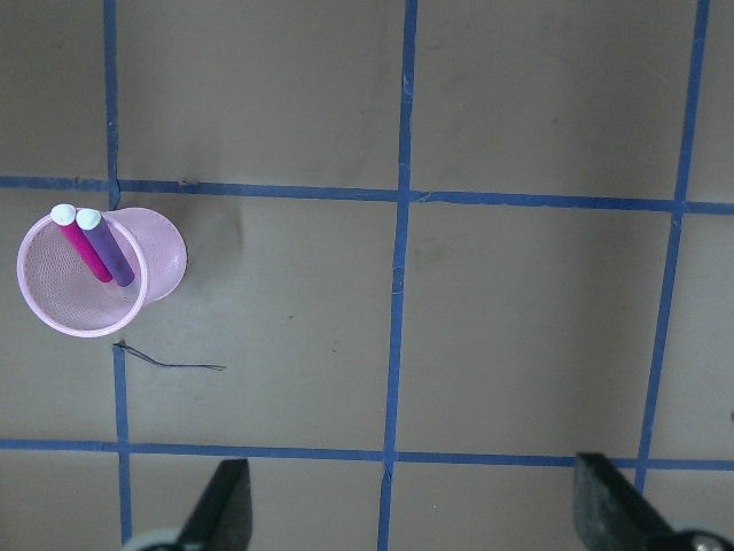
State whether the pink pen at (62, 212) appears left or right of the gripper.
Left.
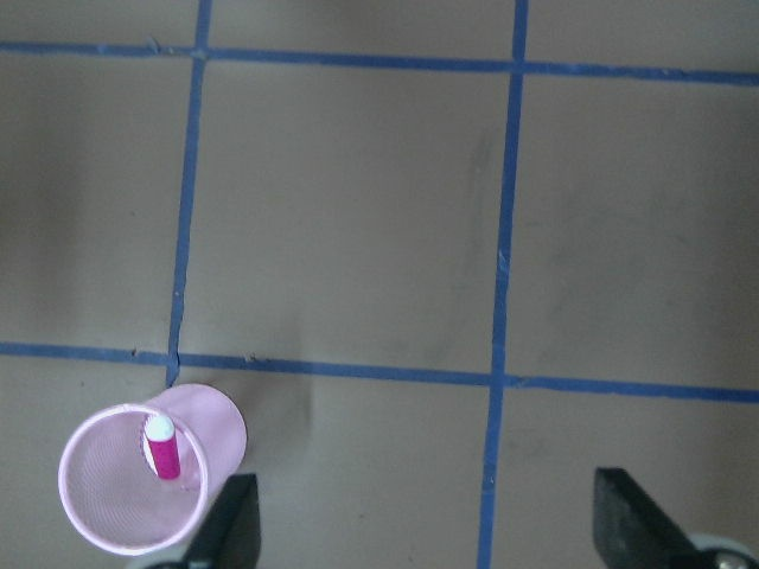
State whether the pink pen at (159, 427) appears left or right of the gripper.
Left.
